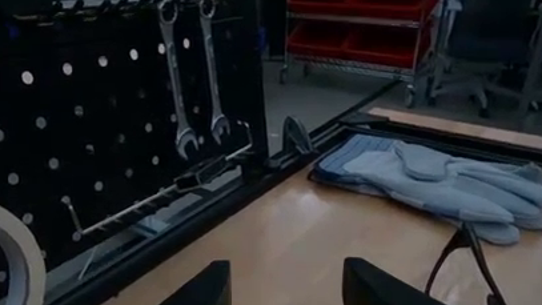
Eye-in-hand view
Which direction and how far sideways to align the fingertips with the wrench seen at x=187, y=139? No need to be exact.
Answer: 67mm to the left.
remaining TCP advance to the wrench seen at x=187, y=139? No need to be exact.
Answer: 311mm.
